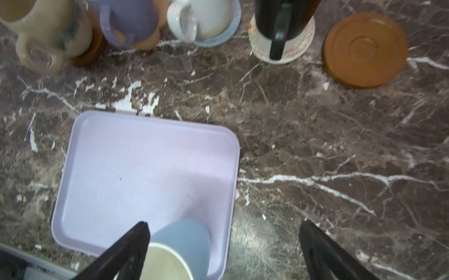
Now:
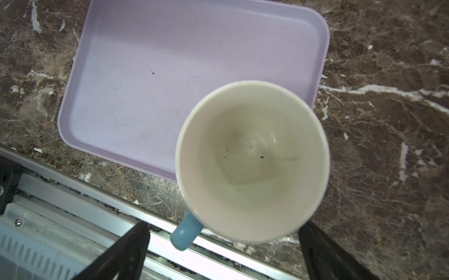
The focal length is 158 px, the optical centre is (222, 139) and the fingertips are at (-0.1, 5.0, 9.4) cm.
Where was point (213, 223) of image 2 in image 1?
out of view
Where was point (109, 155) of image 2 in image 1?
[91, 248]
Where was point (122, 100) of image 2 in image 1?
[99, 201]
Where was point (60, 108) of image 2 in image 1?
[53, 211]
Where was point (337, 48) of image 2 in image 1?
[250, 149]
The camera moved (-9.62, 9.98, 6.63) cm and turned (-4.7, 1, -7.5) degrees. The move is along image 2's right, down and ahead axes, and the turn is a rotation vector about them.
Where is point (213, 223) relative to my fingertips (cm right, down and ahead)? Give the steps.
In image 1: out of view, so can't triangulate
Depth ≈ 8.9 cm
Right of the camera ≈ -0.5 cm
Down from the camera ≈ 4.5 cm
Offset = (right, down, depth) − fingertips = (-0.5, 4.5, 8.9) − (-0.1, 5.0, 9.4) = (-0.4, -0.5, -0.5) cm
If I closed now, would that point be between the fingertips? yes
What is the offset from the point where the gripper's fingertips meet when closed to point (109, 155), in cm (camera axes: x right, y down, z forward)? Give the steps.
In image 1: (91, 248)
Lens distortion: small, but non-square pixels can throw off triangulation
Depth ≈ 20.5 cm
Right of the camera = (x − centre x) × depth ÷ focal length = (109 − 222) × 20.5 ÷ 158 = -14.7 cm
Down from the camera = (y − centre y) × depth ÷ focal length = (155 − 139) × 20.5 ÷ 158 = 2.1 cm
Offset = (right, down, depth) − fingertips = (-14.7, 2.1, 20.5) − (-0.1, 5.0, 9.4) = (-14.6, -2.9, 11.1) cm
If I closed now, would that point be between the fingertips? no
